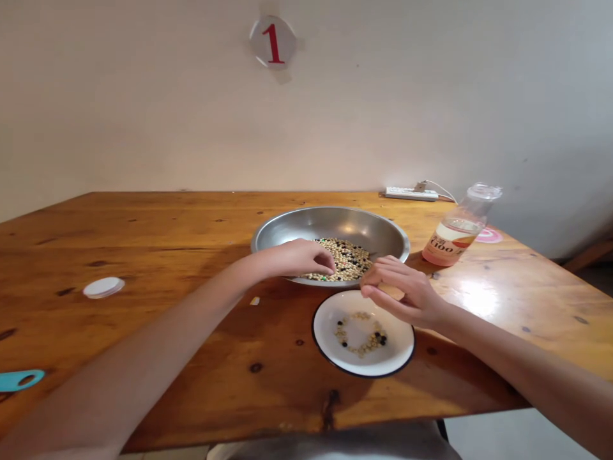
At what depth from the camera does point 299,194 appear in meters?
0.683

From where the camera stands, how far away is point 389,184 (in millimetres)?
676

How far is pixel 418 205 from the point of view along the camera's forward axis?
60.0cm

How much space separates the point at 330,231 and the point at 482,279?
0.293m

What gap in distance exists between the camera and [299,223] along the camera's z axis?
15.47 inches

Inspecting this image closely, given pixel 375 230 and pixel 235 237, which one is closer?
pixel 375 230

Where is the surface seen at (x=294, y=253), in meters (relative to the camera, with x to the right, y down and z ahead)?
(-0.014, 0.037, 0.246)

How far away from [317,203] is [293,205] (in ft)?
0.241

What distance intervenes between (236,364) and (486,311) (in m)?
0.343

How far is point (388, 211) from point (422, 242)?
18.3 centimetres

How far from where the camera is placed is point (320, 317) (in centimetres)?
24.1

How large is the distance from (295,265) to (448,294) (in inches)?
10.08

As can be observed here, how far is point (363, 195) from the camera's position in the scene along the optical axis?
2.205 ft

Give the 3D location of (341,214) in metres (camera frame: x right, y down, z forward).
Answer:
(0.066, -0.039, 0.370)

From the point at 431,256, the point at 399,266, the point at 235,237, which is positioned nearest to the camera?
the point at 399,266

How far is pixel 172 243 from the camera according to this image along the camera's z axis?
1.479 feet

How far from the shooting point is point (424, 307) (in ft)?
0.602

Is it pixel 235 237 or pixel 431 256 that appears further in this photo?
pixel 235 237

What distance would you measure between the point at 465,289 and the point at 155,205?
0.792 m

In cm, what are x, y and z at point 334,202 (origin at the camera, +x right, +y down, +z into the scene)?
(8.9, -11.2, 61.7)

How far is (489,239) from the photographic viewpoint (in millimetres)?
415

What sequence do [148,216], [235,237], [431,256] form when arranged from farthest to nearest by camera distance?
[148,216] → [235,237] → [431,256]
